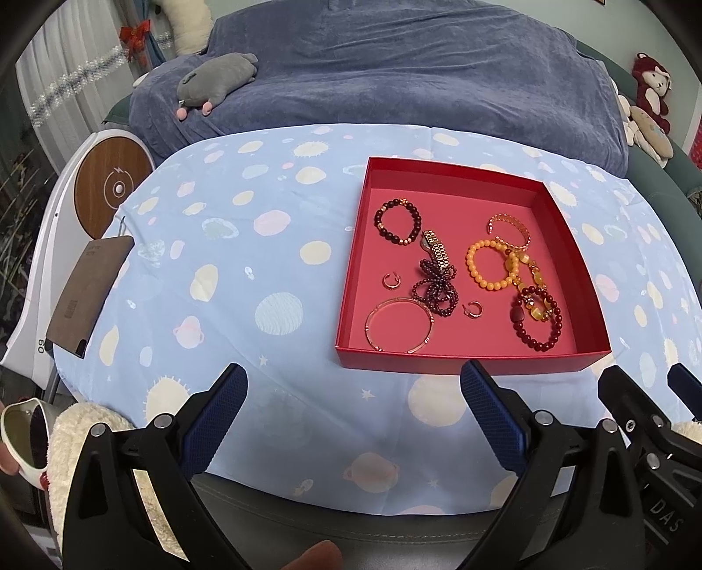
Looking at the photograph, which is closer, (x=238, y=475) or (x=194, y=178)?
(x=238, y=475)

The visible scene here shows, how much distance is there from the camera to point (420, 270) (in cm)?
26.3

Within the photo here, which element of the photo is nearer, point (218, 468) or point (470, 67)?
point (218, 468)

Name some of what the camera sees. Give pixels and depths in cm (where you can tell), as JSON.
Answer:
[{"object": "orange bead bracelet", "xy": [491, 265]}, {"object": "gold watch", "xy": [435, 250], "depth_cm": 26.2}, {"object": "purple bead strand", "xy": [434, 291]}, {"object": "grey plush toy", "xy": [217, 79], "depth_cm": 76.7}, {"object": "thin bangle", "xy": [398, 324]}, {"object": "red bead bracelet", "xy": [538, 322]}]

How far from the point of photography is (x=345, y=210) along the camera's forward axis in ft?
1.05

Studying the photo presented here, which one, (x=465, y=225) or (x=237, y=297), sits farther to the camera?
(x=465, y=225)

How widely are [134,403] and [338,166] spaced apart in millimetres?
410

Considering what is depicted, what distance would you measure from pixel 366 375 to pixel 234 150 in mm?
488

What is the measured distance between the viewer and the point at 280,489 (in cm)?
15.8

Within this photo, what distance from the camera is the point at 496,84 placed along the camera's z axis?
31.56 inches

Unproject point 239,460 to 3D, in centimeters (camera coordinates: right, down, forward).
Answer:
(-9.0, 14.1, 17.0)

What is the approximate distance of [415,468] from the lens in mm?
164

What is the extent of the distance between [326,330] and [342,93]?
87.5cm

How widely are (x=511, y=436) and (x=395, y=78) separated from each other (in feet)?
3.69

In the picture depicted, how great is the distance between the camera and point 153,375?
20.9 centimetres

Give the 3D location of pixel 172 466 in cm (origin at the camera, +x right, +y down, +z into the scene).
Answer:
(-4.3, 4.3, 4.2)

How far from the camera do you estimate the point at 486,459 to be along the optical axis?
160 millimetres

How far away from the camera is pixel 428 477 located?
0.16m
